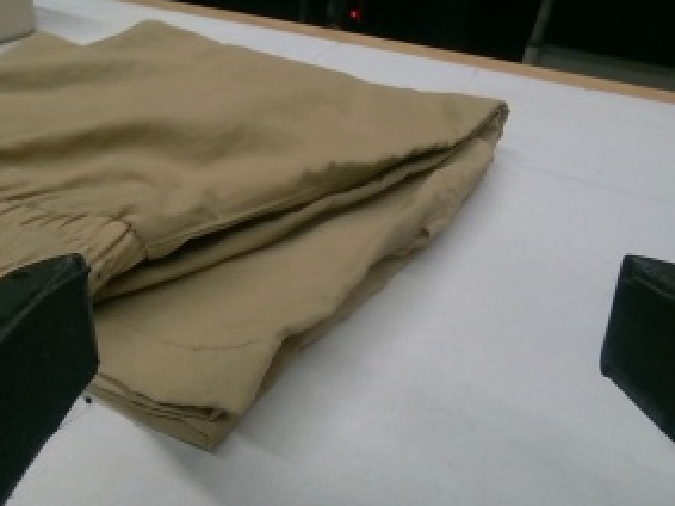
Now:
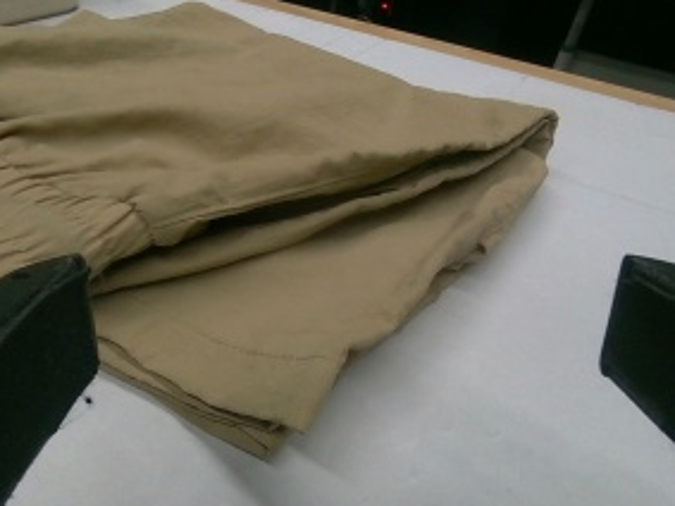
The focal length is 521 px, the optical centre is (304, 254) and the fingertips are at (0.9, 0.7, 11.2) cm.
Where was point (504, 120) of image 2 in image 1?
[461, 114]
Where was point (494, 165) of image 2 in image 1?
[451, 156]
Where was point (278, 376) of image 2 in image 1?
[217, 365]
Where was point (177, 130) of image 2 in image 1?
[148, 142]
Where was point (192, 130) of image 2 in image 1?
[162, 141]
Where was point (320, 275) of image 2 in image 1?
[267, 270]
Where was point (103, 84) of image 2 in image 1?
[68, 105]
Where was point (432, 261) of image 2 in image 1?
[372, 246]
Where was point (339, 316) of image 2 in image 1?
[278, 304]
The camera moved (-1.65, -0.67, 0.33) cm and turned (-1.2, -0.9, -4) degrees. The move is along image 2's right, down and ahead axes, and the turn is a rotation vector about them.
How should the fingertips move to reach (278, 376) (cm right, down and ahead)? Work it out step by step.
Same point in image 1: (217, 365)
Lens distortion: small
Corrected for the turn = (217, 365) rotated by (1.2, 0.9, 4) degrees = (219, 347)
Shift in x = 219 - 278 = -59 px
Pixels from centre = 219 - 304 = -85 px
Depth = (focal length * move right - pixels from centre * move ahead) / shift = (521 * (-1.65) - (-85) * 0.33) / (-59) = (-859.65 - (-28.05)) / (-59) = -831.6 / (-59) = 14.1 cm
Right of the camera = (x - centre x) * depth / focal length = (278 - 304) * 14.1 / 521 = -0.7 cm
Down from the camera = (y - centre y) * depth / focal length = (376 - 254) * 14.1 / 521 = 3.3 cm
Offset = (right, down, depth) - fingertips = (-0.7, 3.3, 14.1) - (0.9, 0.7, 11.2) = (-1.6, 2.6, 2.9) cm
Between the fingers? no
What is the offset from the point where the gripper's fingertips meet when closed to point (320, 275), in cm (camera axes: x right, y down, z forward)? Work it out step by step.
Same point in image 1: (267, 270)
Lens distortion: small
Corrected for the turn = (267, 270) rotated by (1.2, 0.9, 4) degrees = (275, 257)
Shift in x = 275 - 320 = -45 px
Pixels from centre = 275 - 304 = -29 px
Depth = (focal length * move right - pixels from centre * move ahead) / shift = (521 * (-1.65) - (-29) * 0.33) / (-45) = (-859.65 - (-9.57)) / (-45) = -850.08 / (-45) = 18.9 cm
Right of the camera = (x - centre x) * depth / focal length = (320 - 304) * 18.9 / 521 = 0.6 cm
Down from the camera = (y - centre y) * depth / focal length = (275 - 254) * 18.9 / 521 = 0.8 cm
Offset = (right, down, depth) - fingertips = (0.6, 0.8, 18.9) - (0.9, 0.7, 11.2) = (-0.3, 0.1, 7.7) cm
Between the fingers? no
